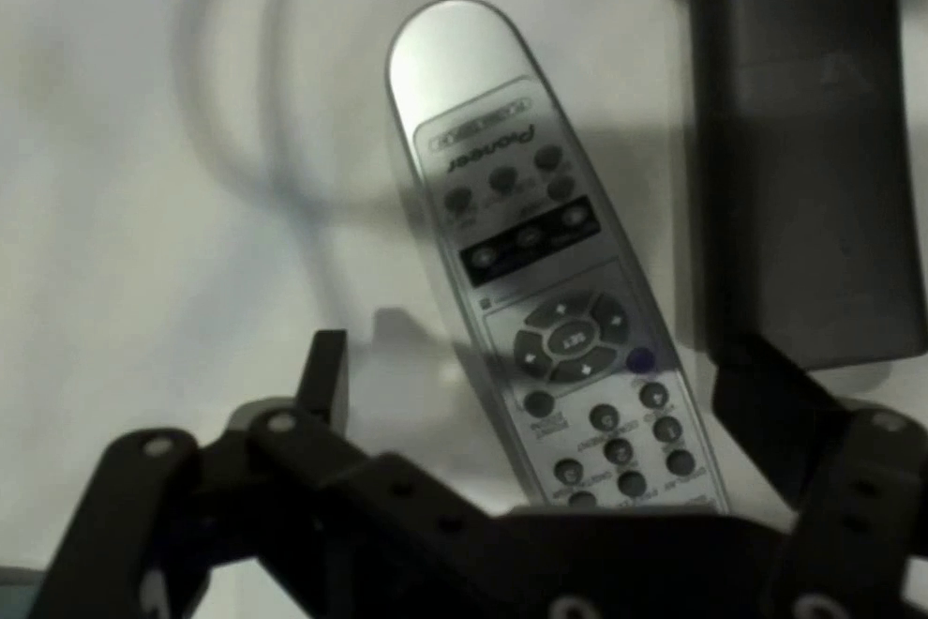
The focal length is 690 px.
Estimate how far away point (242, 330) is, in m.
0.194
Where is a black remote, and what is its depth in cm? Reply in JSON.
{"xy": [800, 181], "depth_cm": 17.1}
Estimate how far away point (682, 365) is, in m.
0.195
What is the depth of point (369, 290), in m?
0.193
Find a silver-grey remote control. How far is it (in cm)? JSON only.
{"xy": [583, 387], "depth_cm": 18.5}
